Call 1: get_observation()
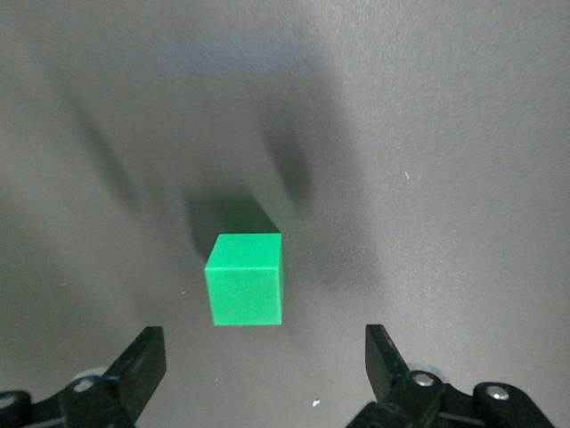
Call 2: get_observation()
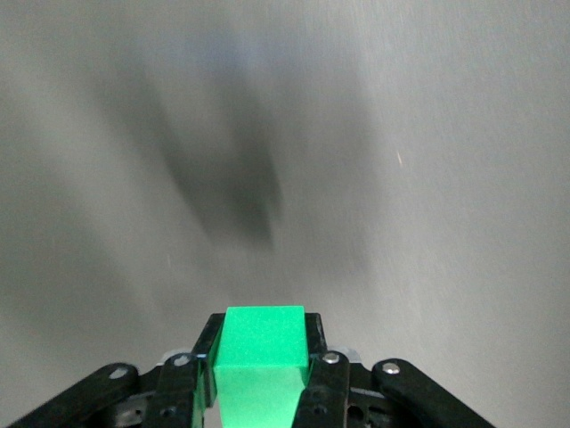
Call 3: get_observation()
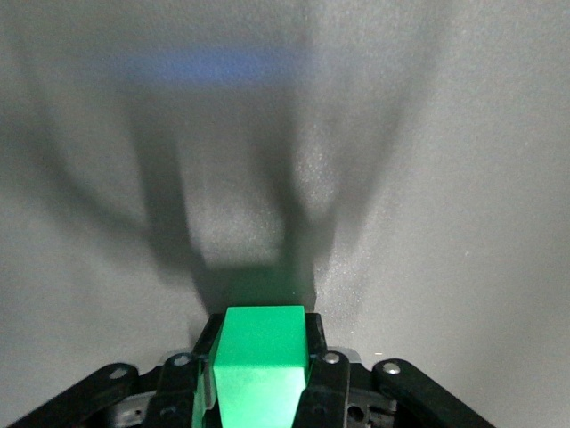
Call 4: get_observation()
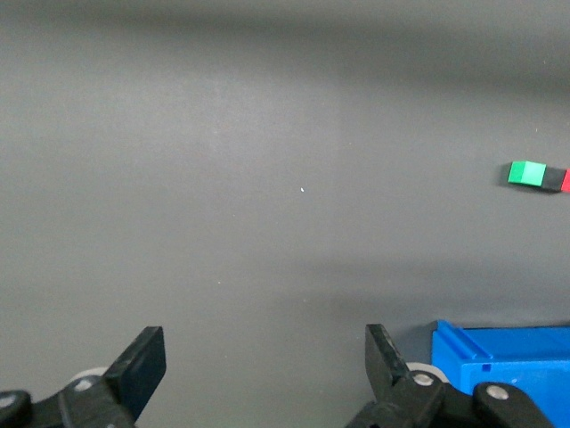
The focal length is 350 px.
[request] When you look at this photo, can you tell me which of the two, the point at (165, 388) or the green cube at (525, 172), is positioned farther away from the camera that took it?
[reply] point at (165, 388)
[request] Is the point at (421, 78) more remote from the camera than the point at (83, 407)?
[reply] Yes.
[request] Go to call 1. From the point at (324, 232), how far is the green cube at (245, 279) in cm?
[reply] 5
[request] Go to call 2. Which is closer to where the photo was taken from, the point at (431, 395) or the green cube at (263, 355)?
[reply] point at (431, 395)
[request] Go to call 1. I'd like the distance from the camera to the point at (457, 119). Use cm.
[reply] 16
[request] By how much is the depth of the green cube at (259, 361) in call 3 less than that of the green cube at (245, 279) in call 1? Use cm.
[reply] 4
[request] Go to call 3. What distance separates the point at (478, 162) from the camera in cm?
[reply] 12
